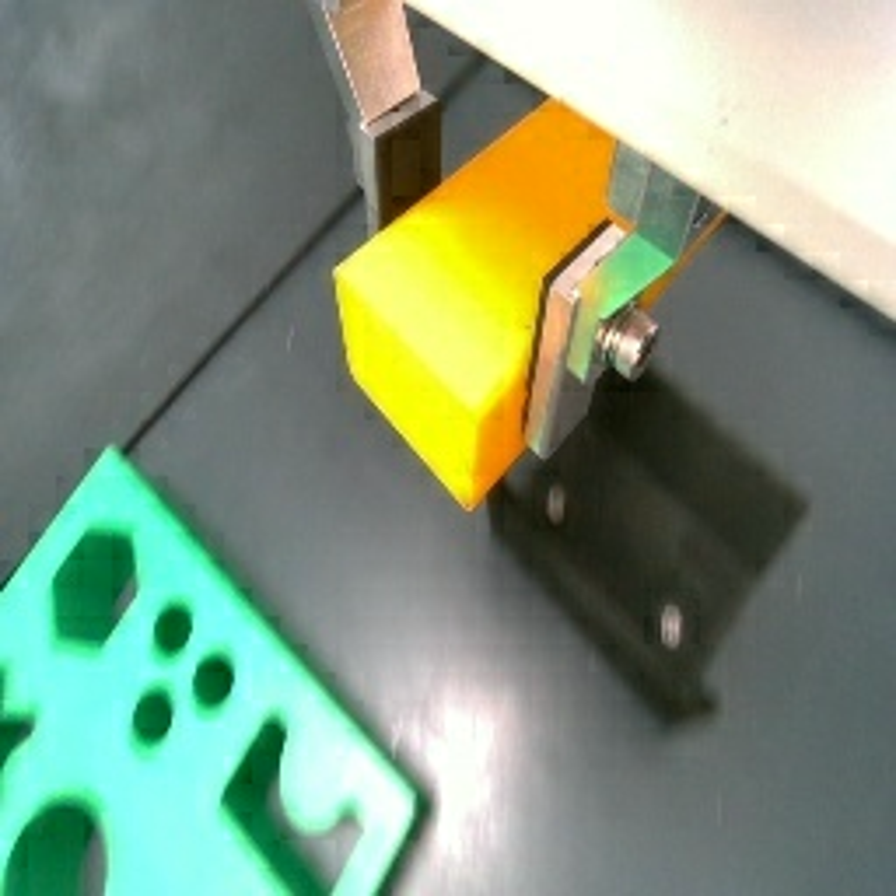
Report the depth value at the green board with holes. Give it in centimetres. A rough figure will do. 28cm
